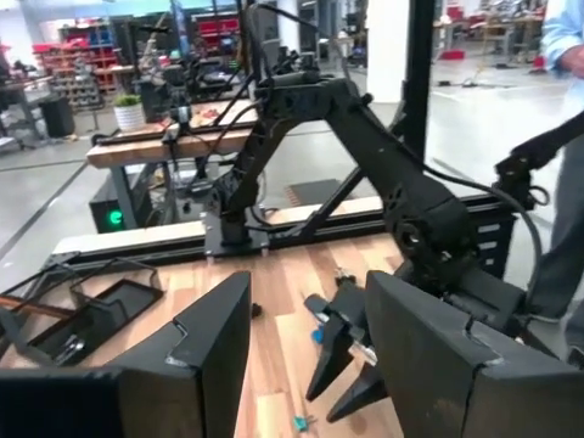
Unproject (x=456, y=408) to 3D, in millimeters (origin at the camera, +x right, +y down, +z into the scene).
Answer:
(27, 31, 65)

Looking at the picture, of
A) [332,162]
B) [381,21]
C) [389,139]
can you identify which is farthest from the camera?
[381,21]

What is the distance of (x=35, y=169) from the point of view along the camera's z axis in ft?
14.36

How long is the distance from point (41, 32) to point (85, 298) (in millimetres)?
5542

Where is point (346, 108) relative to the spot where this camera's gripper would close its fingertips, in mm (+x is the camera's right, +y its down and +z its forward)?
(60, -156, 381)

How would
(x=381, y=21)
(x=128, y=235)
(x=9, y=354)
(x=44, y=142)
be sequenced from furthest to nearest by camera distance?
(x=44, y=142) > (x=381, y=21) > (x=128, y=235) > (x=9, y=354)

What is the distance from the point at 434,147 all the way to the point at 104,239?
3410 mm

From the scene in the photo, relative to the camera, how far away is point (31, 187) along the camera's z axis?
3.85 meters

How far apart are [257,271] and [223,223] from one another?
0.12 metres

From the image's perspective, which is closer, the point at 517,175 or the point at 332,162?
the point at 517,175

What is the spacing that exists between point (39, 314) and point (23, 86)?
554.3cm

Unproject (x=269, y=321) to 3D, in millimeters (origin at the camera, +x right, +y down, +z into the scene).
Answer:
(-35, 157, 601)

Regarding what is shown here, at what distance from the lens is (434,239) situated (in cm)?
39.7

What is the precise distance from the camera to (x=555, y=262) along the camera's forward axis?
4.569ft

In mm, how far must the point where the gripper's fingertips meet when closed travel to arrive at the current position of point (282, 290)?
575

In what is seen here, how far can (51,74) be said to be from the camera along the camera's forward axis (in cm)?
497.1

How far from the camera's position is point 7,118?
5.17 metres

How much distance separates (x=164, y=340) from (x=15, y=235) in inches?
139.87

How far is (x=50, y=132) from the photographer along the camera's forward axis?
202.98 inches

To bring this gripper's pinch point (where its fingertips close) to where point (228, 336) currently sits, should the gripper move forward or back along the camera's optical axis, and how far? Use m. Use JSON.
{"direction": "back", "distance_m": 0.036}

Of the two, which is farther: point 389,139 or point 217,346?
point 389,139

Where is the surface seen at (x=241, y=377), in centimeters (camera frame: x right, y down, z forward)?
(-1.2, 3.6, 8.9)

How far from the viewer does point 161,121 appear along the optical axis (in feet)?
6.64

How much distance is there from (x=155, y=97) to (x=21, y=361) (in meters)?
1.84

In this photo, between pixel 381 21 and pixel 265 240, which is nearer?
pixel 265 240

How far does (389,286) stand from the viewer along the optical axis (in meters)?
0.09

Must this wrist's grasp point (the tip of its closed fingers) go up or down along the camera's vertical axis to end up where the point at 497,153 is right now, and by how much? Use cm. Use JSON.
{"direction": "up", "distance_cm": 57.3}
